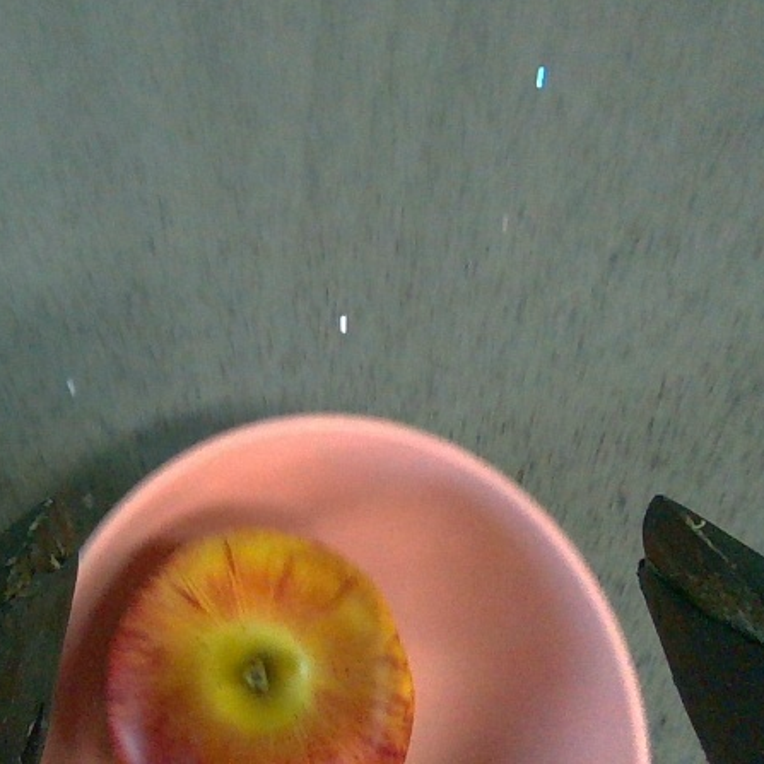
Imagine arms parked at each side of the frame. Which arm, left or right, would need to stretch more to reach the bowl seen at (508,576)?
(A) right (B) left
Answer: (B)
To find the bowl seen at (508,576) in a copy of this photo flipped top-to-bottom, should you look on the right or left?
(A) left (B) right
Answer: (B)
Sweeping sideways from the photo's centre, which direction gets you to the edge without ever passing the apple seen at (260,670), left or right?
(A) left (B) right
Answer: (B)
